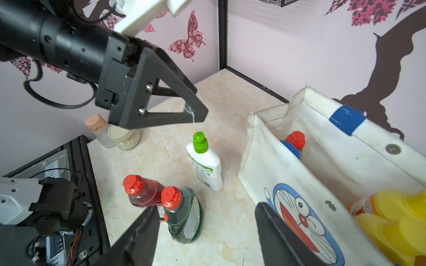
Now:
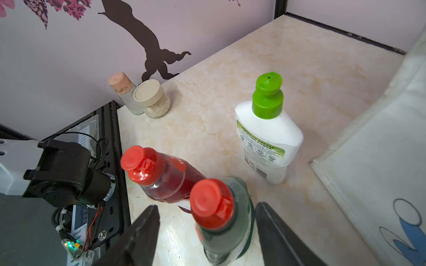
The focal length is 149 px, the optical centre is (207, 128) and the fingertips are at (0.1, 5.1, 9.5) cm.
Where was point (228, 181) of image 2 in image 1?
[181, 188]
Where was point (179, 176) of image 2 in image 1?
[153, 189]
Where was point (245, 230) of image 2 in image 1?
[189, 211]
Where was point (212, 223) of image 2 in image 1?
[170, 204]
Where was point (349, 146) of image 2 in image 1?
[247, 163]
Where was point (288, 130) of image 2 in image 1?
[212, 158]
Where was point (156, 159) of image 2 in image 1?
[142, 181]
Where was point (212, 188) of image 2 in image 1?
[171, 189]
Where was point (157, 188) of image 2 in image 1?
[140, 198]
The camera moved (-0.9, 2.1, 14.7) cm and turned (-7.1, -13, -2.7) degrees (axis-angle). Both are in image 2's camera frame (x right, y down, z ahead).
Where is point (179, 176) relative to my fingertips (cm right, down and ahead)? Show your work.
Same point in image 1: (153, 189)
Lens distortion: small, but non-square pixels can throw off triangulation
Depth ~ 15.1 cm
Right of the camera ~ -2.8 cm
Down from the camera ~ 4.6 cm
From the fingertips = (right, down, depth) - fingertips = (-2.8, 4.6, 15.1) - (0.1, 5.1, 9.5) = (-2.9, -0.5, 5.6) cm
Is that point where the fingertips would close? no
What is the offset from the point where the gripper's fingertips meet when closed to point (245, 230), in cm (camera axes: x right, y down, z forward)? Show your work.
Same point in image 1: (189, 211)
Lens distortion: small, but non-square pixels can throw off triangulation
Depth ~ 13.0 cm
Right of the camera ~ 3.3 cm
Down from the camera ~ 8.3 cm
From the fingertips = (right, down, depth) - fingertips = (3.3, 8.3, 13.0) - (0.1, 5.1, 9.5) = (3.2, 3.2, 3.5) cm
Is that point where the fingertips would close? no
